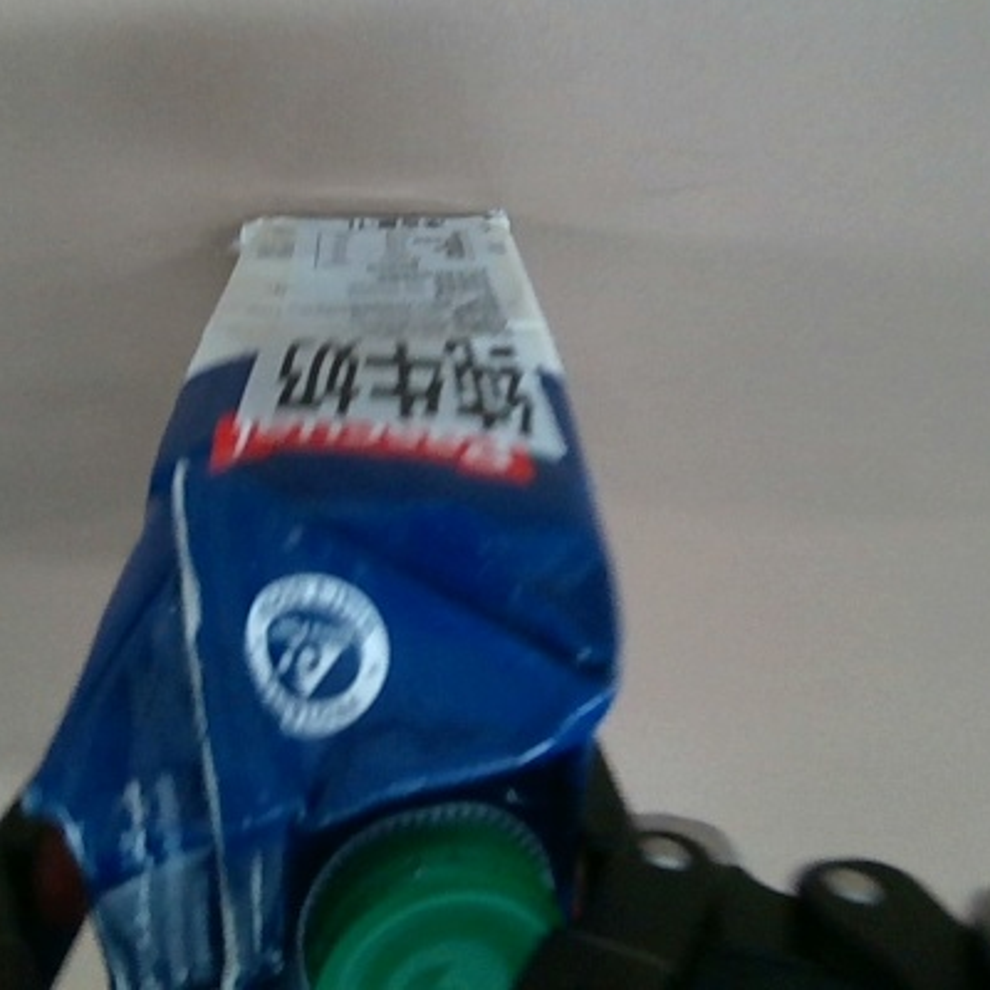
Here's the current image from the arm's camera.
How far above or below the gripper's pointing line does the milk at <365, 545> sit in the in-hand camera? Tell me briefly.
Target offset 5 centimetres up.
